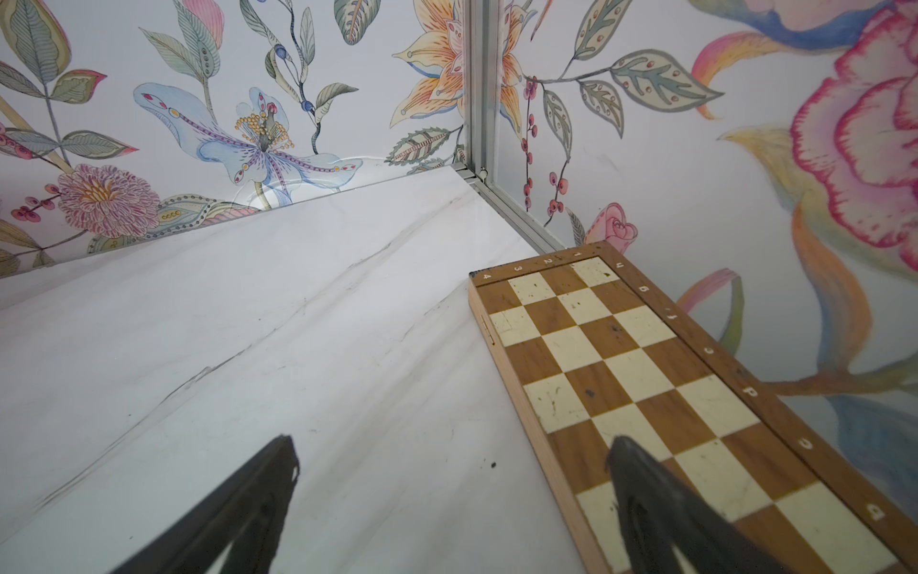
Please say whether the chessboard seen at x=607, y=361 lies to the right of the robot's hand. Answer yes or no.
Yes
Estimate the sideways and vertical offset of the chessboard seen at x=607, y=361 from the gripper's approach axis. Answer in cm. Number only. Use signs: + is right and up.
[9.1, -3.7]
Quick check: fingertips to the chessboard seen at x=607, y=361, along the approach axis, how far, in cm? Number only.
8.4
